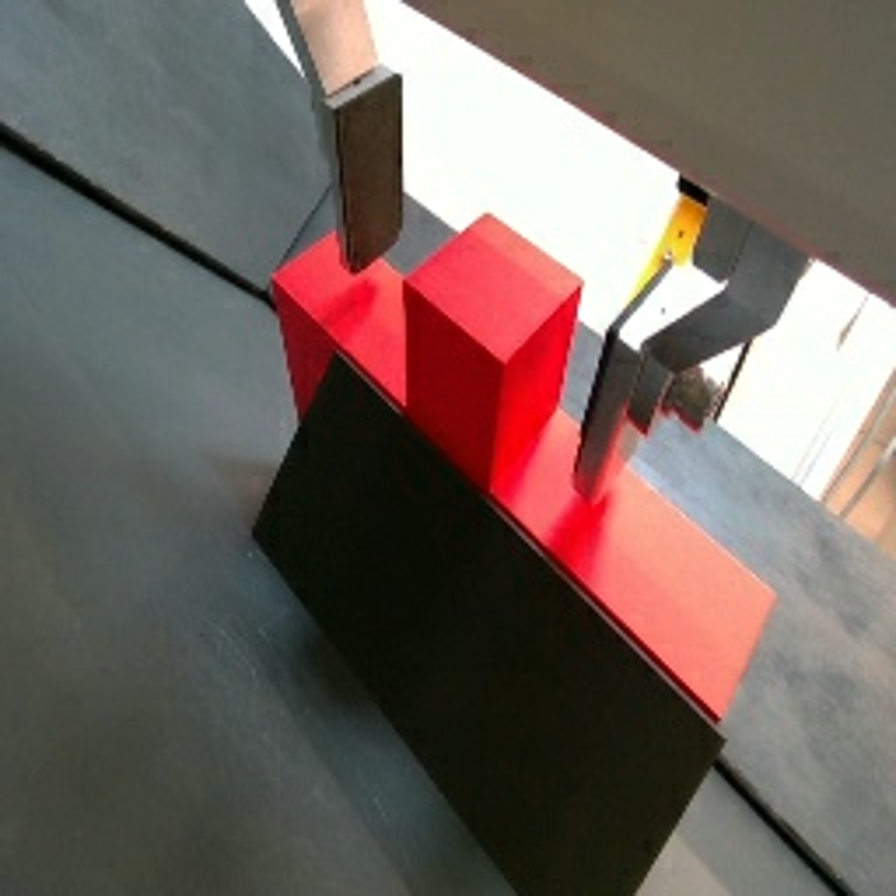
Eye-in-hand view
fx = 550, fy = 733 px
**Any idea how wide the red block at pixel 491,316 is? Give it in cm.**
4cm

**Depth to the red block at pixel 491,316, please. Give it in cm.**
12cm

